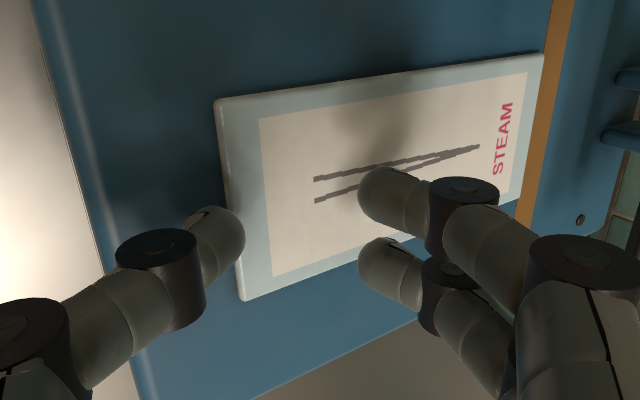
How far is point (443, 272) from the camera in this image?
0.369ft

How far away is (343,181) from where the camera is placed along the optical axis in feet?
0.511

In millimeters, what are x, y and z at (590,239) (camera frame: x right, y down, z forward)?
(49, 7, 80)

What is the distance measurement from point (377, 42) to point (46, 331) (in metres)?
0.125

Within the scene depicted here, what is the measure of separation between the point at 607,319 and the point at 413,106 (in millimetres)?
112

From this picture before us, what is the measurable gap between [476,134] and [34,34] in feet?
0.531

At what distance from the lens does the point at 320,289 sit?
0.175 metres

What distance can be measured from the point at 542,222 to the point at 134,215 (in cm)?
21.9

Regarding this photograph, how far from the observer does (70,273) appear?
0.161m

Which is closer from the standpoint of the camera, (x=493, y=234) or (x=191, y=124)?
(x=493, y=234)

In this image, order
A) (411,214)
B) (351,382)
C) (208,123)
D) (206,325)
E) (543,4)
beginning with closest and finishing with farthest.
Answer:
(411,214)
(208,123)
(206,325)
(543,4)
(351,382)

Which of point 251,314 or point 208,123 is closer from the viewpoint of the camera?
point 208,123

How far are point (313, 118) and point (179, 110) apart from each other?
4.1 cm

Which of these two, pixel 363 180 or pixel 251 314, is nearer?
pixel 363 180

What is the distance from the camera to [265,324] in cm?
16.6

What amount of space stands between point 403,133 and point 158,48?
89 millimetres

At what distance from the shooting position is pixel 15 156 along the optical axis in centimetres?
14.0

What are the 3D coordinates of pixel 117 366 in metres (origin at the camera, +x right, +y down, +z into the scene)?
(-0.041, 0.033, 0.088)

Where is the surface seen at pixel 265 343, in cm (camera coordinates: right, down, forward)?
(-2.1, 5.5, 17.0)

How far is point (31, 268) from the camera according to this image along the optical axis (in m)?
0.154

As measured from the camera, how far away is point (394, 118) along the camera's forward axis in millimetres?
158

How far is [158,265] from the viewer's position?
96 millimetres

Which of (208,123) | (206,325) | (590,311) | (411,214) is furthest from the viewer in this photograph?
(206,325)
